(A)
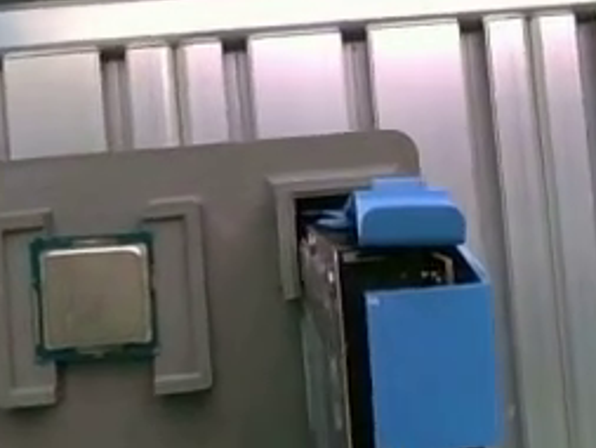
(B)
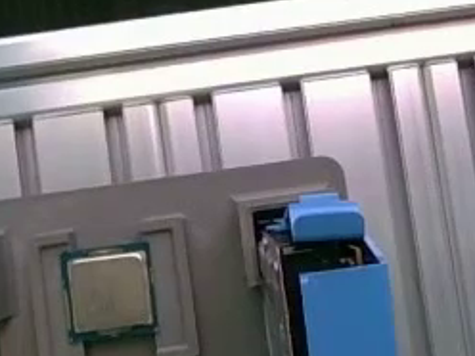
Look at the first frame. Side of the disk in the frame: right.
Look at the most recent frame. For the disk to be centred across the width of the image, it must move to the left.
